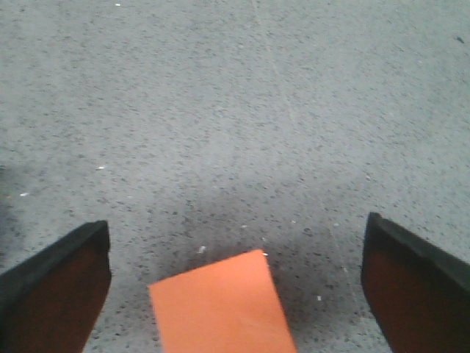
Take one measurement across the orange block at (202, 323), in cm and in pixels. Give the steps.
True span ≈ 5.6 cm
Edge pixels: (161, 337), (278, 300)
Apparent span = √((278 - 161)² + (337 - 300)²) = 123 px
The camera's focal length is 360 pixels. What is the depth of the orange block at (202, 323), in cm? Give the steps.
Depth = focal length · true span / apparent span = 360 · 5.6 / 123 = 16.4 cm
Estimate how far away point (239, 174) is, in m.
0.274
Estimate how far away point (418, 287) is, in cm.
8.1
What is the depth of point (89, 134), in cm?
27.4
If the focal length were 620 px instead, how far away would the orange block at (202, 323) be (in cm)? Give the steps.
Depth = focal length · true span / apparent span = 620 · 5.6 / 123 = 28.2 cm
